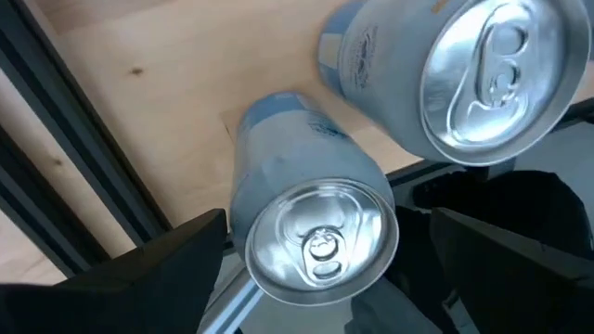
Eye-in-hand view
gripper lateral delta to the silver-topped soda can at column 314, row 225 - left: 0.005 m
